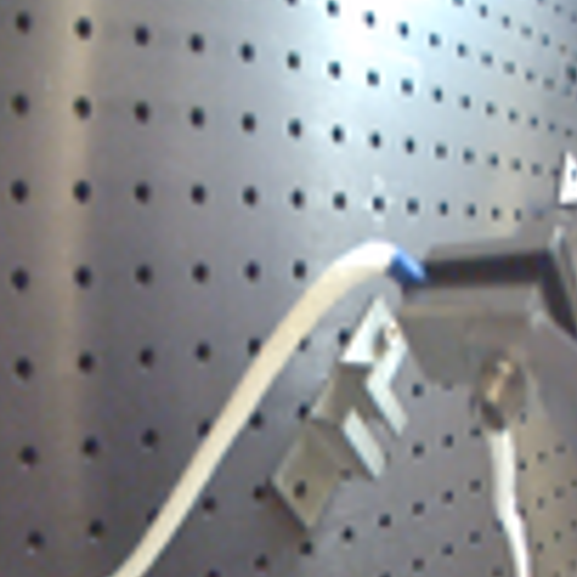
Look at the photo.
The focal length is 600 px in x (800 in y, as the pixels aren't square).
How much distance separates the camera from the point at 8,291, in cm? Answer in JSON.
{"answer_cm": 20.3}
How much distance separates the camera from the point at 178,376, in cm? Answer in JSON.
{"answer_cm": 24.0}
How much distance separates the camera from the point at 2,240, in cm? Answer in JSON.
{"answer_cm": 20.2}
How much distance separates the camera from the point at 444,449, in cm? Answer in JSON.
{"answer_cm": 32.6}
